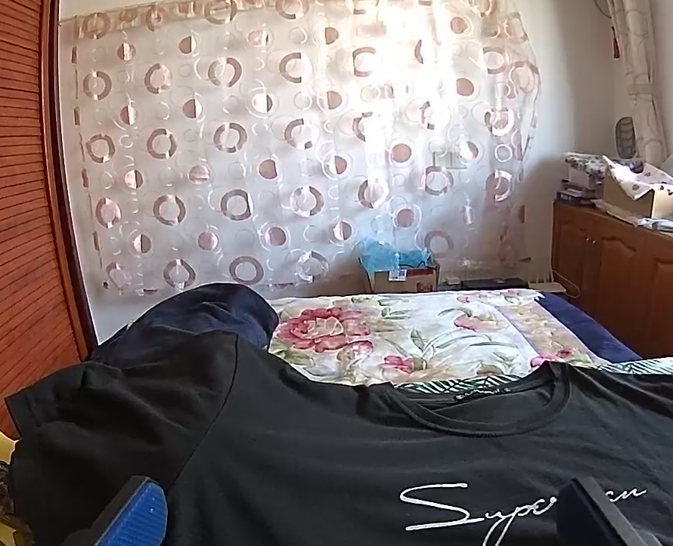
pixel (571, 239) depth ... 2.0 m
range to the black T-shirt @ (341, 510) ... 0.3 m
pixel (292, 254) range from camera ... 2.1 m
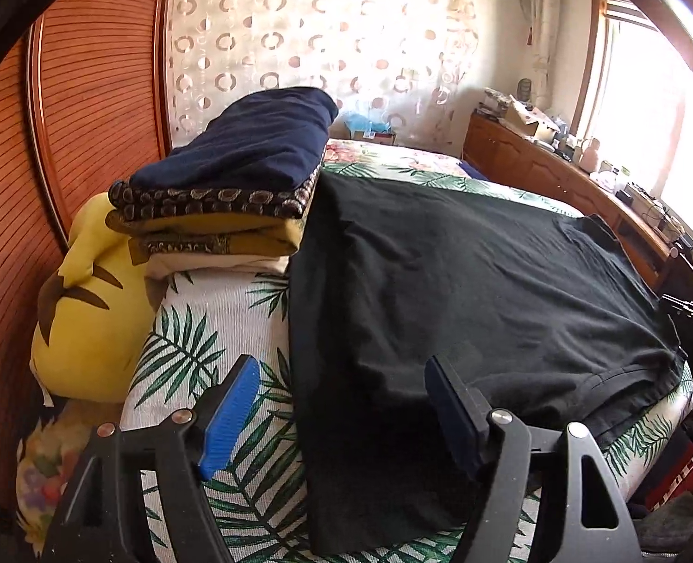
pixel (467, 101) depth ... 1.7 m
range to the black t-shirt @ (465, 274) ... 0.2 m
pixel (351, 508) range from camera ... 0.1 m
